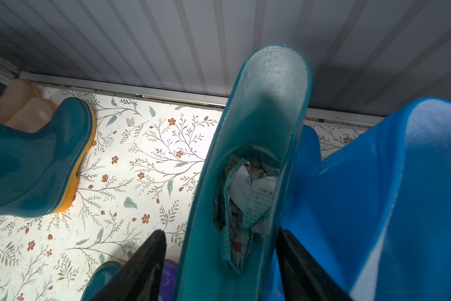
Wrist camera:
To center on the paper-stuffed teal boot at pixel column 27, row 179, the arm must translate left.
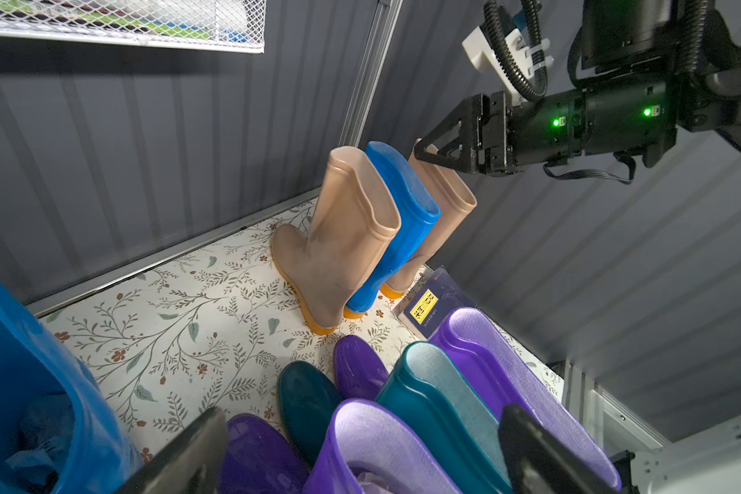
To center on the white basket at pixel column 171, row 24, the arm must translate left.
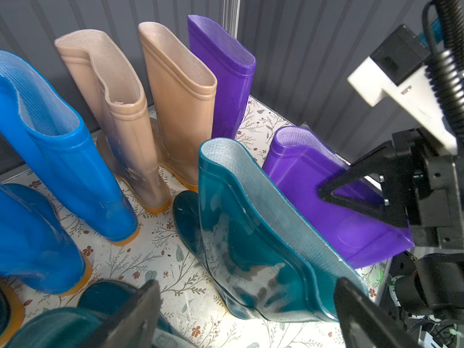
To center on the boot at pixel column 100, row 67, the arm must translate left.
